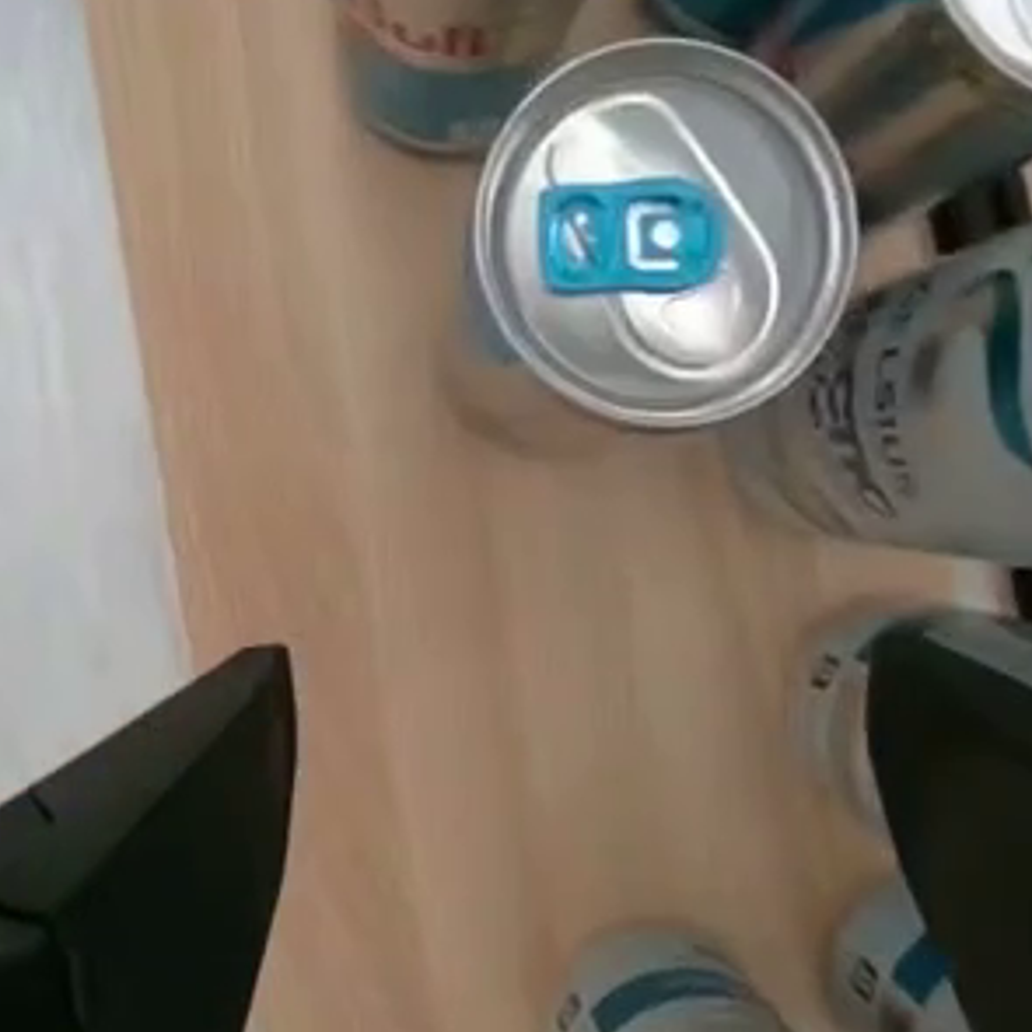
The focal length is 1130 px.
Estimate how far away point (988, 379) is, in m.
0.16
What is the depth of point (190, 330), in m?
0.28
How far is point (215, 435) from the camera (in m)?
0.28
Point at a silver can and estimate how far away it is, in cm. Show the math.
Position in the image: (666, 208)
Endpoints: (652, 40), (652, 432)
Size in the image = 432 − 40 = 392 px
Physical size ≈ 5.3 cm
Depth = focal length × physical size ÷ size in the image = 1130 × 5.3 ÷ 392 = 15.3 cm
